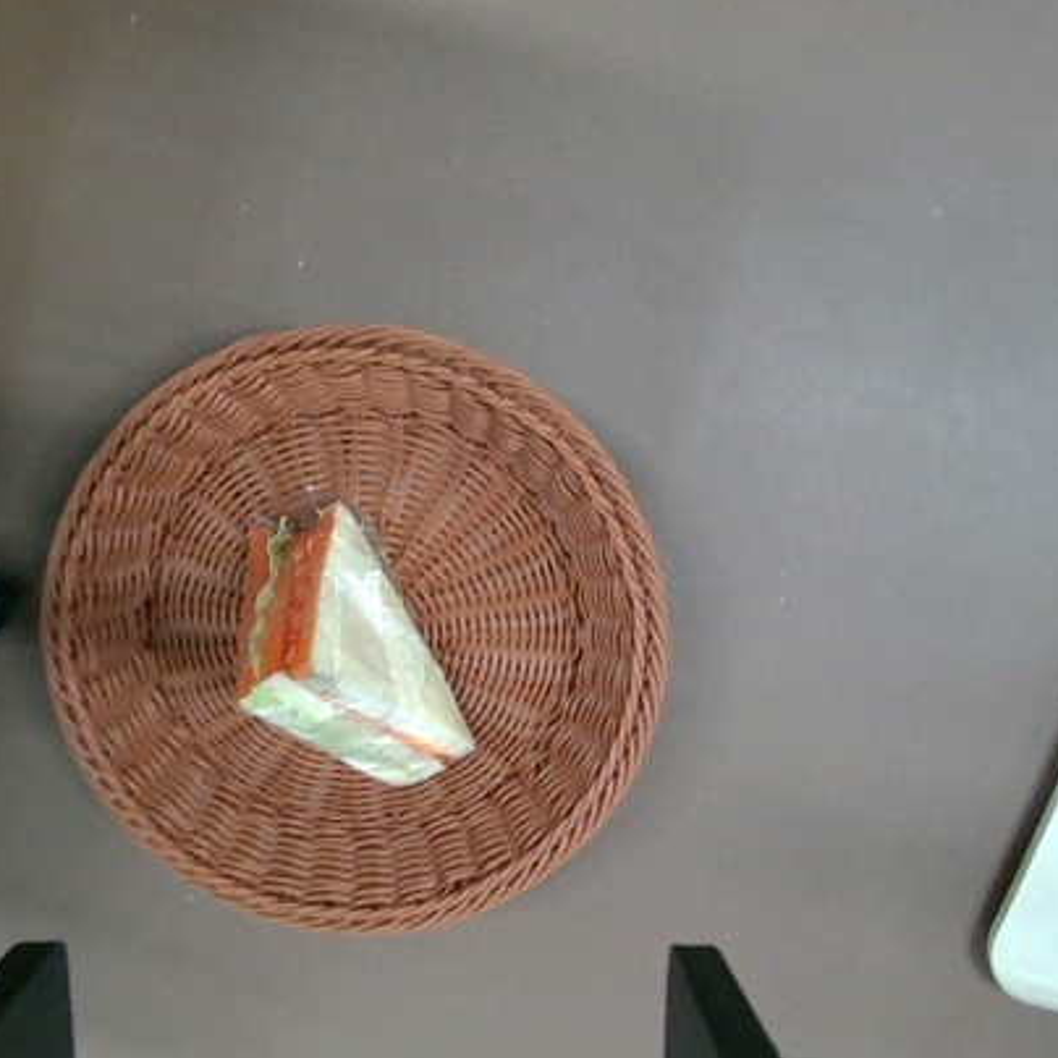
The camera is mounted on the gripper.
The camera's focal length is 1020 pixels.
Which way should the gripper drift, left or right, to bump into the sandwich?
left
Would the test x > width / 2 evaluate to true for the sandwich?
no
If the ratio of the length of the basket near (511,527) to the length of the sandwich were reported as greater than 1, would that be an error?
no
